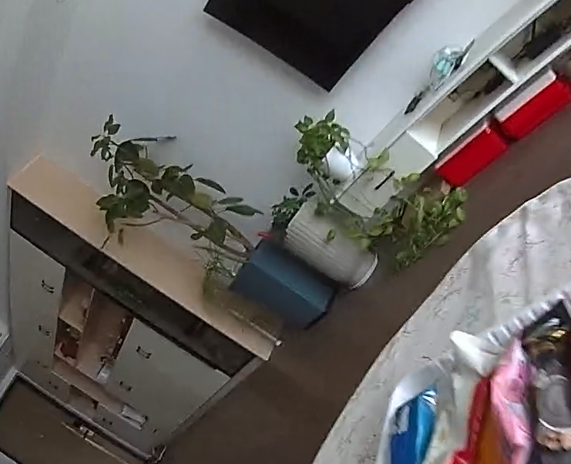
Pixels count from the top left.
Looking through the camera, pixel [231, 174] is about 276.7cm away.
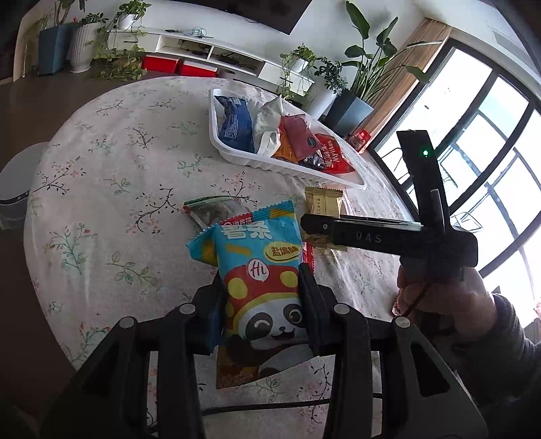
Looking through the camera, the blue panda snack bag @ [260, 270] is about 10.0cm away.
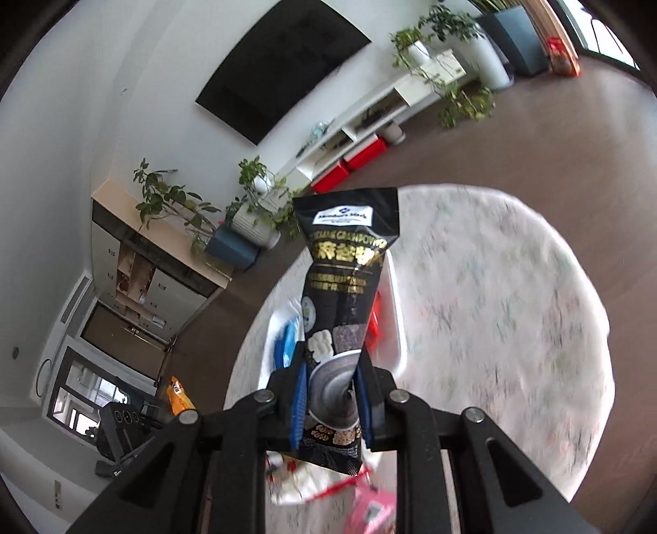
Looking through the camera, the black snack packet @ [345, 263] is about 10.5cm away.
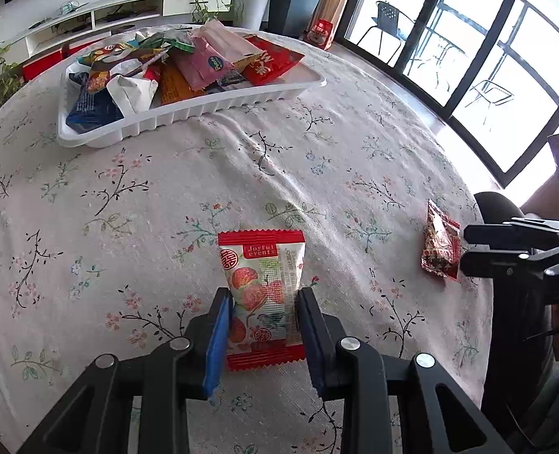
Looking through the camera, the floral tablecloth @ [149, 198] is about 15.3cm away.
